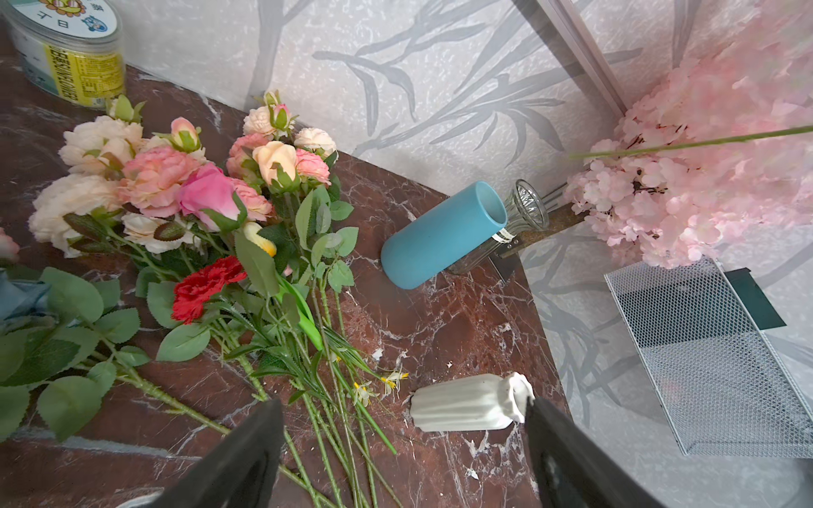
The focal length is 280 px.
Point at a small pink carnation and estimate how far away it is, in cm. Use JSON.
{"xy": [156, 173], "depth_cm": 26.1}
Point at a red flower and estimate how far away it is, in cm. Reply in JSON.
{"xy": [224, 272], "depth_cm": 26.5}
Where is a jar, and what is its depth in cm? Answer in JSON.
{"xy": [83, 55], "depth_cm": 28.9}
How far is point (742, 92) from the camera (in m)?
0.38
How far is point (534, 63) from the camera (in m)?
0.51
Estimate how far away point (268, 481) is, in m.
0.09
